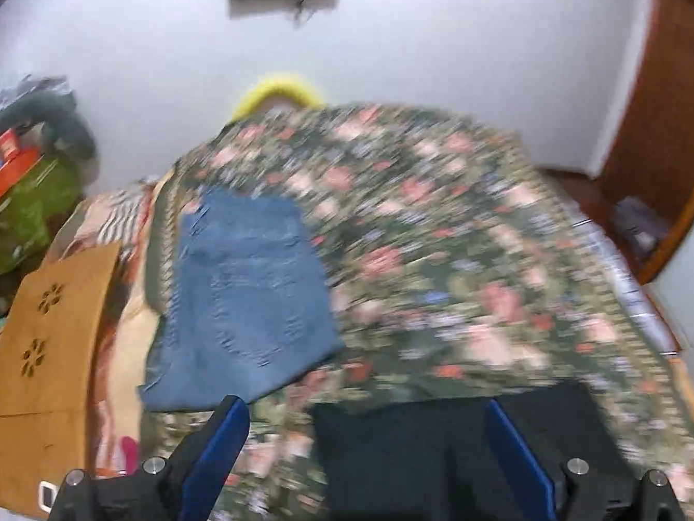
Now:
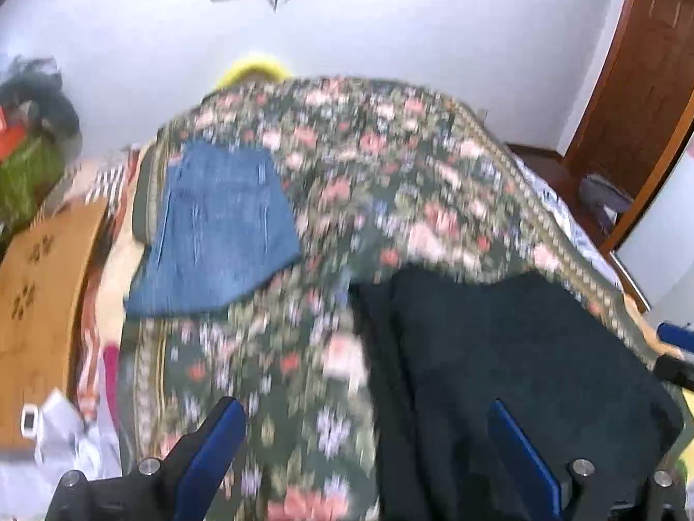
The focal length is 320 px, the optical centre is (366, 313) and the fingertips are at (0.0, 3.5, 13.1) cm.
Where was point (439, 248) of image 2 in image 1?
[502, 351]
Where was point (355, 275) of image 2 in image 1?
[412, 393]
